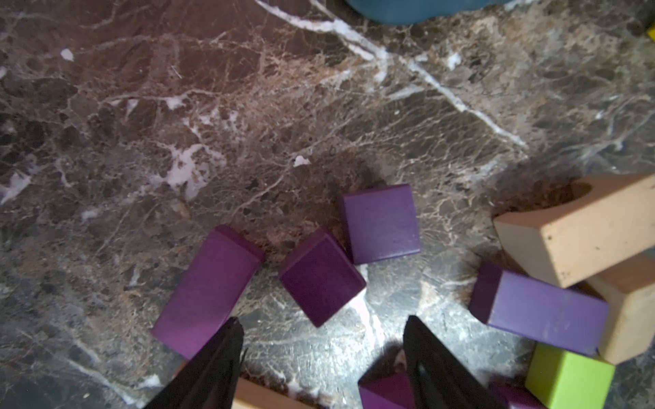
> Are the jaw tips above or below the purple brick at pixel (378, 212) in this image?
below
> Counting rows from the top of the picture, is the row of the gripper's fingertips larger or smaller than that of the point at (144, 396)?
smaller
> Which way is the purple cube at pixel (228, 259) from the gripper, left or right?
left
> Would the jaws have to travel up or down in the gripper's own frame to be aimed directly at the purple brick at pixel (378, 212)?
up
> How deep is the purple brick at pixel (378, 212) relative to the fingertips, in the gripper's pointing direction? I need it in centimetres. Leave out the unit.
2.4
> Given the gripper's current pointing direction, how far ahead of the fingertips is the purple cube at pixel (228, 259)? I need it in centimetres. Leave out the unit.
2.6
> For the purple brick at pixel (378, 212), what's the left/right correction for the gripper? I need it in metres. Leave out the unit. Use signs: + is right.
0.025
